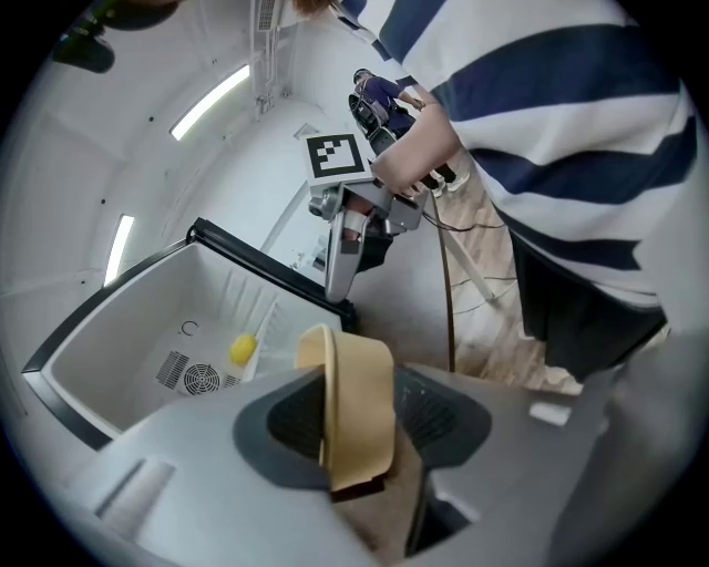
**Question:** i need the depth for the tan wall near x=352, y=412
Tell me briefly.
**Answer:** Its depth is about 76 mm.

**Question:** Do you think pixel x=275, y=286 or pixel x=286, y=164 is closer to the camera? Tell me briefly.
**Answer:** Going with pixel x=275, y=286.

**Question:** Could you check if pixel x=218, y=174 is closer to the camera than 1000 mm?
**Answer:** no

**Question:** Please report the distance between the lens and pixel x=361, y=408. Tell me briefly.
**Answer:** 80 mm from the camera.

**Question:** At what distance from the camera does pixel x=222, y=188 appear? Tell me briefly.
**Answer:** I'd say 2453 mm.

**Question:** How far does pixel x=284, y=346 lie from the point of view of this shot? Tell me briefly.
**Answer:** The depth is 491 mm.

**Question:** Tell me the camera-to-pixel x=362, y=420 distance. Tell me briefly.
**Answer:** The depth is 76 mm.

